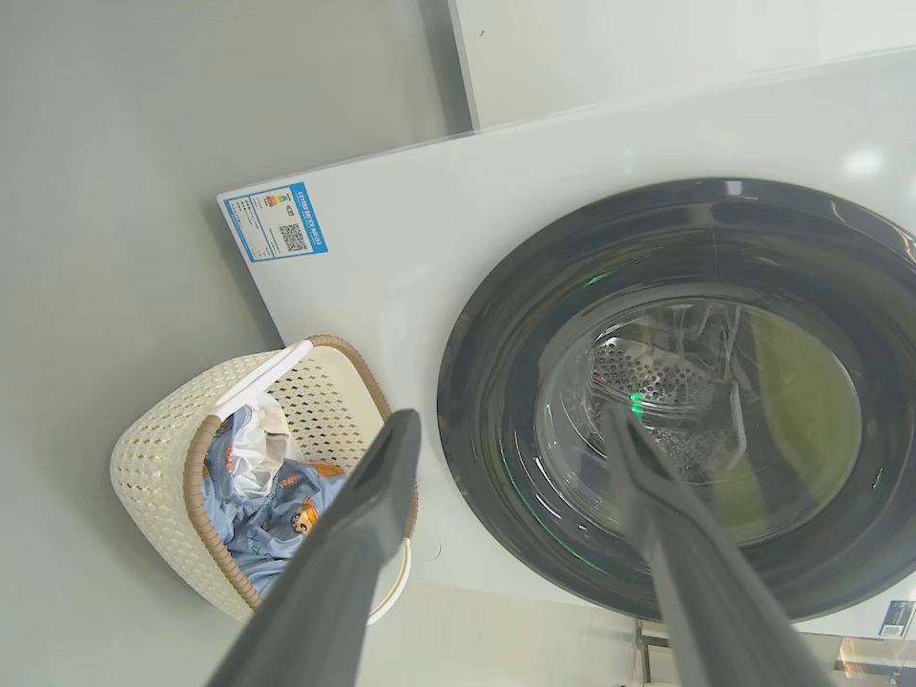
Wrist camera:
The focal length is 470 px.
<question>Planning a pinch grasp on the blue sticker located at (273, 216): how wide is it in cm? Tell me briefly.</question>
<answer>Just about 6.4 centimeters.</answer>
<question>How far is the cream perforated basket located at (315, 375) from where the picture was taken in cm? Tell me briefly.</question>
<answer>The depth is 50.1 centimeters.</answer>
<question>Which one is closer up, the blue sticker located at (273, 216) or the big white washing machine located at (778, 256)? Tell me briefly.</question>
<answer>The big white washing machine is in front.</answer>
